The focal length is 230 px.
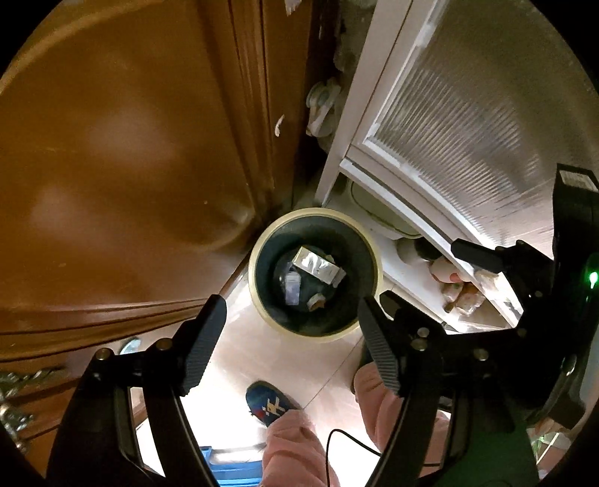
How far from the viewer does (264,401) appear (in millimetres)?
554

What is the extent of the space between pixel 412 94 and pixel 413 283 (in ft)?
1.827

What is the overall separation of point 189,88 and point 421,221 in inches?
11.16

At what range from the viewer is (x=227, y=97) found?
13.4 cm

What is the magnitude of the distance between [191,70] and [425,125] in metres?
0.186

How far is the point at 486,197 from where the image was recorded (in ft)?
0.559

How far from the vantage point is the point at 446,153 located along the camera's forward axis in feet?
0.563

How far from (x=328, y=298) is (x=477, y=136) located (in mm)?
529

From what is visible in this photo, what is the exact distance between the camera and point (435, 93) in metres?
0.128

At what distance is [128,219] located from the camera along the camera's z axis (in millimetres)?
125

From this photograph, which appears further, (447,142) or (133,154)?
(447,142)

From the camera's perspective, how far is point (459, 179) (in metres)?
0.182

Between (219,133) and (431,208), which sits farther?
(431,208)

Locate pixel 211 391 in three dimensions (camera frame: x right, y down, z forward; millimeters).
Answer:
(-290, 523, 608)

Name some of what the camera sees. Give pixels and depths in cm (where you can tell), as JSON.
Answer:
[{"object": "white-framed ribbed glass door", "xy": [468, 124]}, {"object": "round bin", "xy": [262, 240]}, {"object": "smaller white-and-blue carton", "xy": [292, 289], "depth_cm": 59.5}, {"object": "yellow-and-white carton", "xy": [318, 264], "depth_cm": 57.9}, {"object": "brown wooden cabinet door", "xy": [131, 150], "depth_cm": 9.4}]

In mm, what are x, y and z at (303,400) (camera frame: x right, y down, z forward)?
(19, 531, 610)

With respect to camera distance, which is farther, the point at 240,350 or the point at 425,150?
the point at 240,350

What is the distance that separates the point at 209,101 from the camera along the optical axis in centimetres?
12.2
